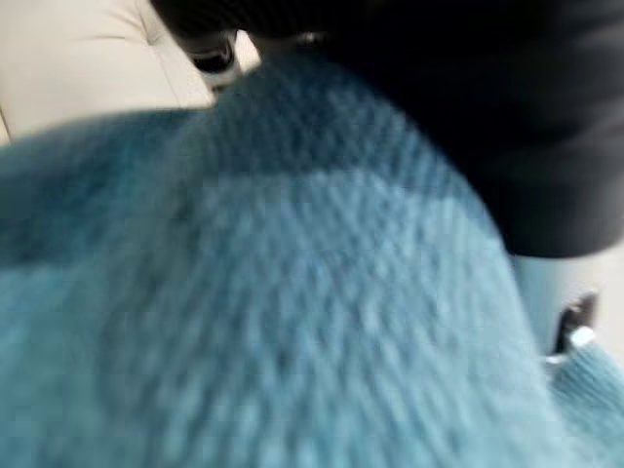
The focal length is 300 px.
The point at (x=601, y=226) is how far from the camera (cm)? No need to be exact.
6 centimeters
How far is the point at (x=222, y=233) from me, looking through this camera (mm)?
54 millimeters
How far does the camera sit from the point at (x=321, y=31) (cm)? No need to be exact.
6 centimeters
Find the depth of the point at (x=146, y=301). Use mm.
47 millimeters
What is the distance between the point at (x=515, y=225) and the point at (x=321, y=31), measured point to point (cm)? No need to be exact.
6 centimeters
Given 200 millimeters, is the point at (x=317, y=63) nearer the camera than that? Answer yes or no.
yes
